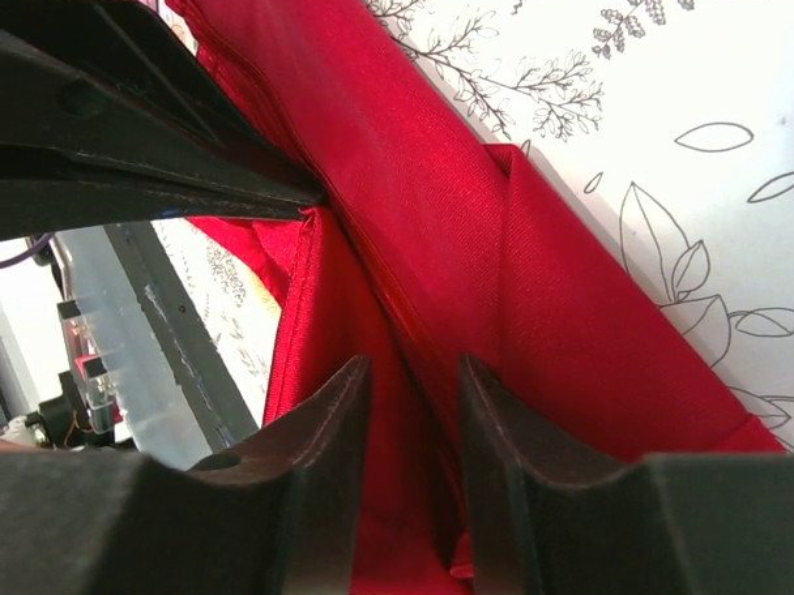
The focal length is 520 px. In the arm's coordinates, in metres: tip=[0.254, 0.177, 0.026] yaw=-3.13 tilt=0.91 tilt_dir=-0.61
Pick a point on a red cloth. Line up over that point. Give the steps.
Red cloth: pixel (448, 253)
Spot straight below the gripper: (438, 356)
Gap right in the picture: about 0.006 m
Gap up in the picture: about 0.035 m
Picture right, in the arm's axes = (cos(yaw), sin(yaw)) = (cos(-3.13), sin(-3.13)) = (-1.000, -0.012)
Picture up, in the arm's axes = (-sin(yaw), cos(yaw)) = (0.012, -1.000)
Move = gap right * picture right + gap up * picture up = 0.006 * (-1.000, -0.012) + 0.035 * (0.012, -1.000) = (-0.006, -0.035) m
Target = tip + move = (0.254, 0.177) + (-0.006, -0.035) = (0.248, 0.142) m
Length of the move = sqrt((-0.006)^2 + (-0.035)^2) = 0.036 m
Lined up before moving (within 0.02 m)? 0.036 >= 0.02, so no
